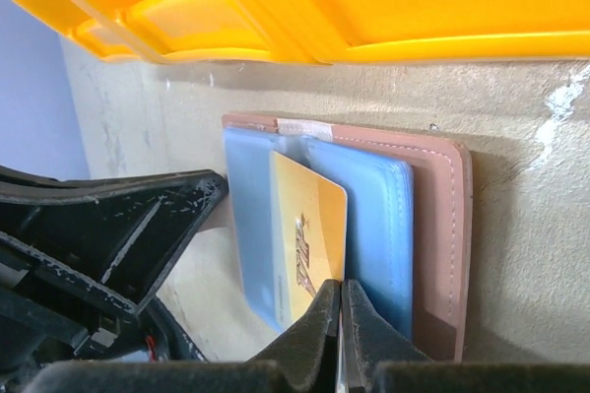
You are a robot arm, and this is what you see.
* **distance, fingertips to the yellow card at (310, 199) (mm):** 33
